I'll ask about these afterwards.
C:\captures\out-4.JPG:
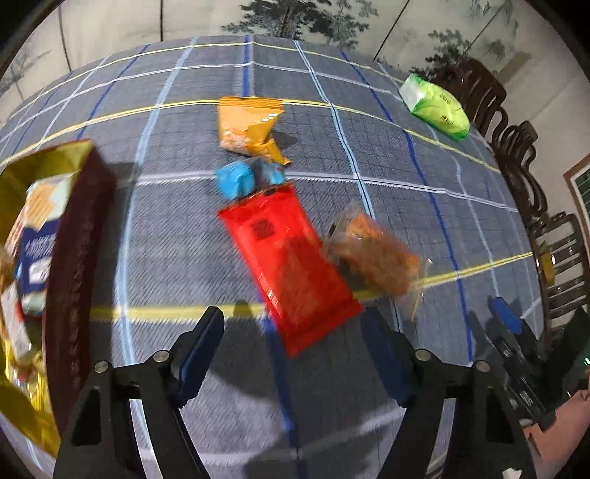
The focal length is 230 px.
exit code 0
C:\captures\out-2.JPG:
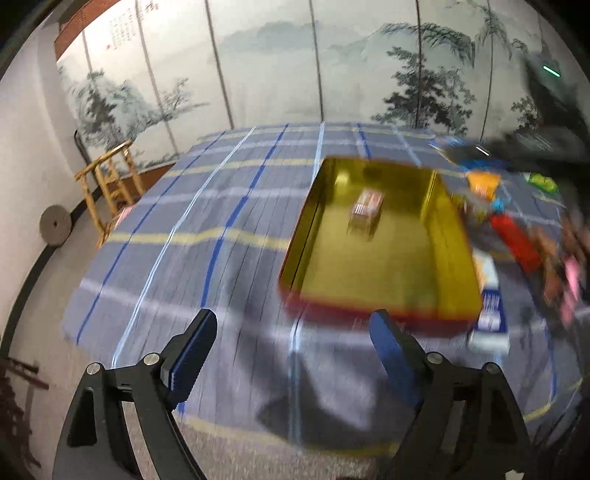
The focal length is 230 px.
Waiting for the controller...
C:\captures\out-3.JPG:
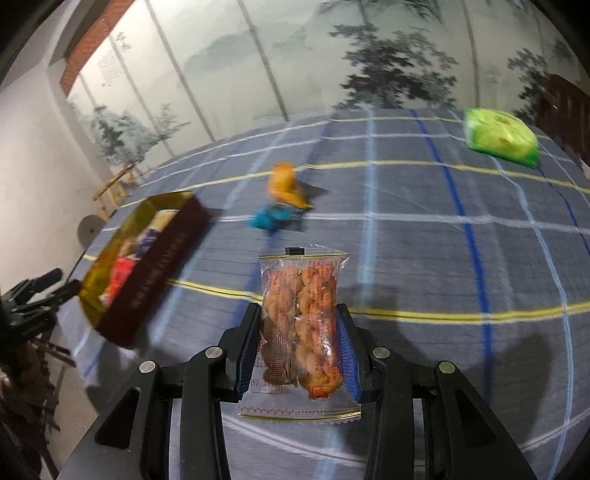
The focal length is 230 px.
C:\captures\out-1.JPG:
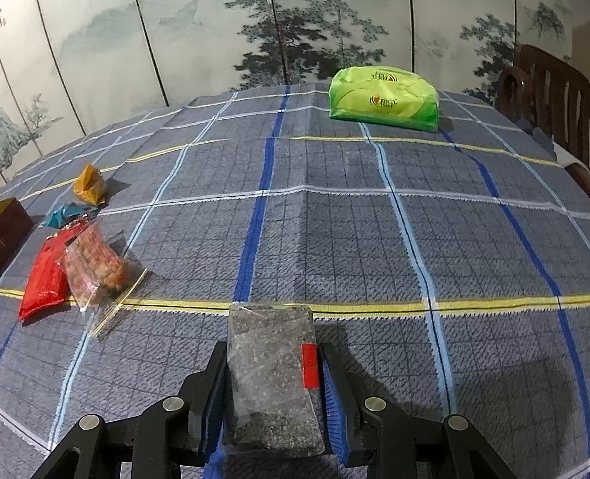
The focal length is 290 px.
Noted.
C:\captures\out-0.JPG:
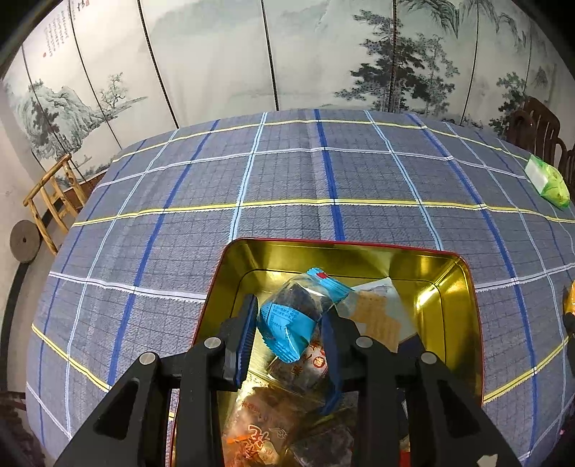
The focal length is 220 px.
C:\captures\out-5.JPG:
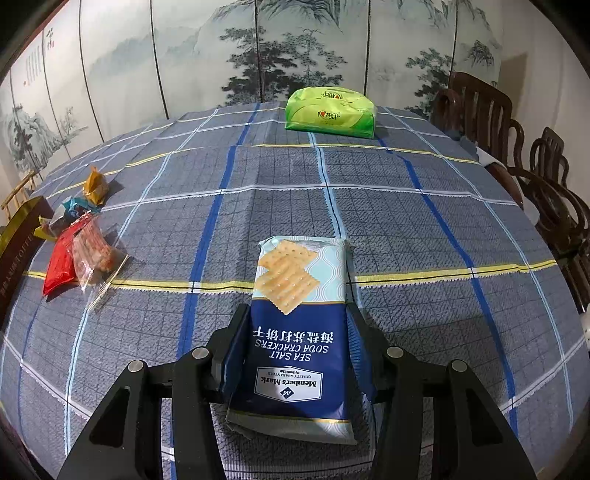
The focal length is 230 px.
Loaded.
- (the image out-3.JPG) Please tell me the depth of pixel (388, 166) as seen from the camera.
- 27.7 cm
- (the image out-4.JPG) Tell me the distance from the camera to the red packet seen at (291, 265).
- 14.8 cm
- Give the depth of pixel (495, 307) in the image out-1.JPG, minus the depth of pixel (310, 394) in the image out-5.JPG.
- 4.7 cm
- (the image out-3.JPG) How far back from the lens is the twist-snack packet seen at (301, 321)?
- 10.7 cm
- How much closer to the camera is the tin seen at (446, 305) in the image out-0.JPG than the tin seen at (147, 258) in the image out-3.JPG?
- 9.7 cm
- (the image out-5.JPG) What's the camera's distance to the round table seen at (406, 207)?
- 19.0 cm
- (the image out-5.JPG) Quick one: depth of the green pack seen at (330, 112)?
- 27.9 cm
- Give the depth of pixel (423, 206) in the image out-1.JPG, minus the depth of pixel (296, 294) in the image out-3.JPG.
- 8.2 cm
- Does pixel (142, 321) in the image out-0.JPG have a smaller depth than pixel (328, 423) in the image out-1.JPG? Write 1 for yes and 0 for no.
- 0
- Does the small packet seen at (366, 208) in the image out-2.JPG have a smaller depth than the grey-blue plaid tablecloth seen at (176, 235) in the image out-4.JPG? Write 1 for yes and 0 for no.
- 0
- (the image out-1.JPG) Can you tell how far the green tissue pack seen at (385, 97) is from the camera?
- 29.4 cm
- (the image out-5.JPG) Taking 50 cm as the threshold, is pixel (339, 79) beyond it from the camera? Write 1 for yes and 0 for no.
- 1
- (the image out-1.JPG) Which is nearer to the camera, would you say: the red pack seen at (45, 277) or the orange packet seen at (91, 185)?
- the red pack
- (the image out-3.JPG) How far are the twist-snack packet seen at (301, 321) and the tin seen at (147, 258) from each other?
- 22.5 cm
